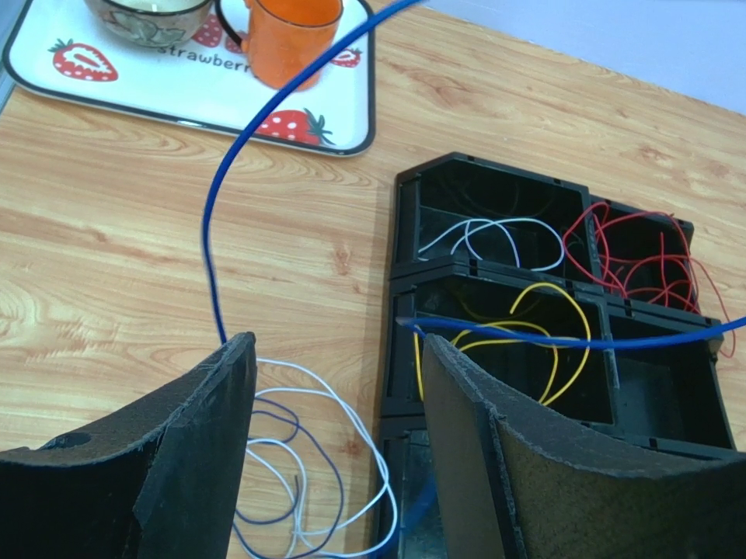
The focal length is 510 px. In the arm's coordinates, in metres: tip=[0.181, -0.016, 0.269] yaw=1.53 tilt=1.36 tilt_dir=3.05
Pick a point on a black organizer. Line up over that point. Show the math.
Black organizer: pixel (503, 279)
Spot straight below the gripper: (246, 466)
Error right in the picture ≈ 0.185 m
Error up in the picture ≈ 0.143 m
Picture right, in the arm's axes = (cos(yaw), sin(yaw)) = (cos(1.53), sin(1.53)) = (0.041, 0.999)
Picture up, in the arm's axes = (-sin(yaw), cos(yaw)) = (-0.999, 0.041)
Move = error right × picture right + error up × picture up = 0.185 × (0.041, 0.999) + 0.143 × (-0.999, 0.041) = (-0.135, 0.191) m
Target = tip + move = (0.181, -0.016) + (-0.135, 0.191) = (0.046, 0.175) m
Length of the move = √((-0.135)² + 0.191²) = 0.234 m
Lined up already (within 0.02 m)? 0.234 ≥ 0.02, so no
